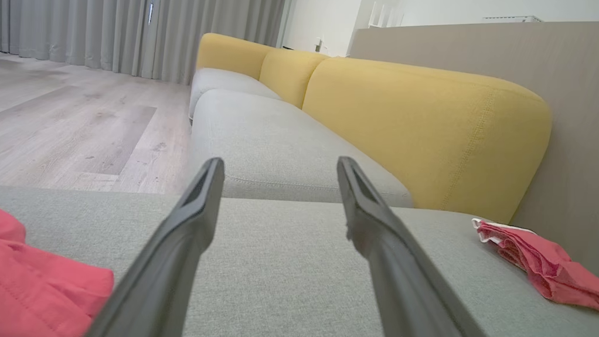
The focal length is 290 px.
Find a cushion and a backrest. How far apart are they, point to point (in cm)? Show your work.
Cushion: at (279, 150), depth ≈ 74.1 cm
Backrest: at (451, 126), depth ≈ 74.2 cm
Offset across the image ≈ 45.2 cm
Depth offset = 74.2 − 74.1 = 0.1 cm
Total distance = √(offset across the image² + depth offset²) = √(45.2² + 0.1²) = 45.2 cm
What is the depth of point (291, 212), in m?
0.43
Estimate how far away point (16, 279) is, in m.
0.17
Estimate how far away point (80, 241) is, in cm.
27.6
